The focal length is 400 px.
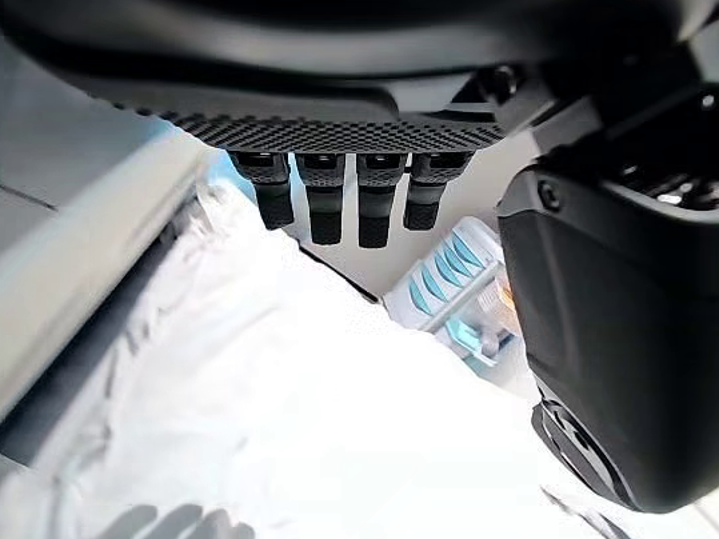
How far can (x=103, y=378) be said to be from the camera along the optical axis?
37.7 cm

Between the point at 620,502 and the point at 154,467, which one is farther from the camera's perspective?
the point at 154,467

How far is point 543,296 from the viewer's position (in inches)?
3.17

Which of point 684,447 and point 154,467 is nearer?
point 684,447

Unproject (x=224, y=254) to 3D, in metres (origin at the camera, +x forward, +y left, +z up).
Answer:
(0.622, 0.206, 0.023)

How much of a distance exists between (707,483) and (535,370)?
37 millimetres

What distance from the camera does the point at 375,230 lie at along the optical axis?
0.179 m

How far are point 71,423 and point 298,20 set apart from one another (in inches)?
15.49

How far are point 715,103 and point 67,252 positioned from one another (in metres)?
0.346

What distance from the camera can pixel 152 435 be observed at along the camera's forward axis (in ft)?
1.085

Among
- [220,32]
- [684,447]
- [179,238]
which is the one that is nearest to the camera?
[220,32]

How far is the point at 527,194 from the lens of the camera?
0.075 metres

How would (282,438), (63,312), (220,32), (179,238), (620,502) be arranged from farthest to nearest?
(179,238), (282,438), (63,312), (620,502), (220,32)

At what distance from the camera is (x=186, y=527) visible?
11.11 inches

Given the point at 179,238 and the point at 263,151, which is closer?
the point at 263,151

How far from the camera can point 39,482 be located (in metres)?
0.278

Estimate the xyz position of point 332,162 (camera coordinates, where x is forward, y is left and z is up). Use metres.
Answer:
(0.117, 0.008, 0.031)

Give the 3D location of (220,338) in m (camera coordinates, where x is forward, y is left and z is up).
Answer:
(0.490, 0.168, -0.084)

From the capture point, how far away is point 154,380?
383mm

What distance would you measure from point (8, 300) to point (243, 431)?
0.758 ft

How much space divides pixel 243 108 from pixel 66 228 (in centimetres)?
30.1

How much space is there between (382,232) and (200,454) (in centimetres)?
27.9

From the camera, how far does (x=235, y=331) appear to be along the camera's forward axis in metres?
0.519
